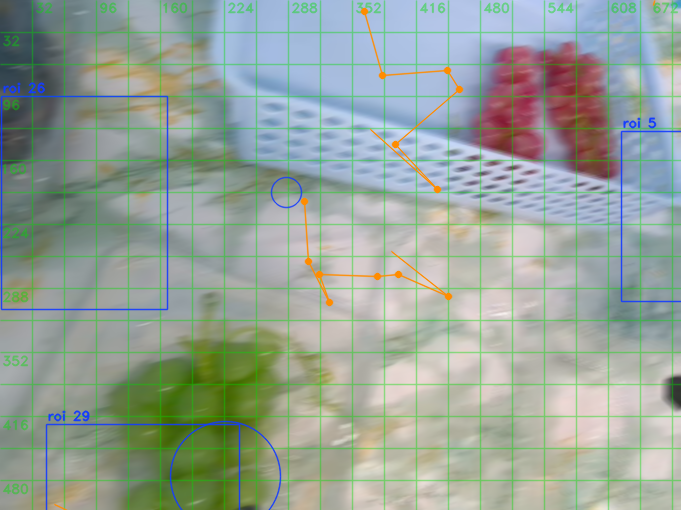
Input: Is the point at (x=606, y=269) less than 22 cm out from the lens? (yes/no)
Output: no
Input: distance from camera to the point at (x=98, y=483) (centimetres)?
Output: 26.7
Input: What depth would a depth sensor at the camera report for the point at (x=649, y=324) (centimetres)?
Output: 37.5
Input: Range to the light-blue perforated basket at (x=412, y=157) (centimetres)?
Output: 30.2
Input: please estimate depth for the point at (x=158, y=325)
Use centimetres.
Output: 29.6
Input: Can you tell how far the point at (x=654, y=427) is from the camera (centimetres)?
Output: 34.1
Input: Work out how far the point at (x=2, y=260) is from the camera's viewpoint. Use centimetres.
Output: 29.1
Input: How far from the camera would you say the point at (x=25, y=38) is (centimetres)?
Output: 27.6
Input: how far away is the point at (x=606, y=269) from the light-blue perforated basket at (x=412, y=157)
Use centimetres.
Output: 22.0
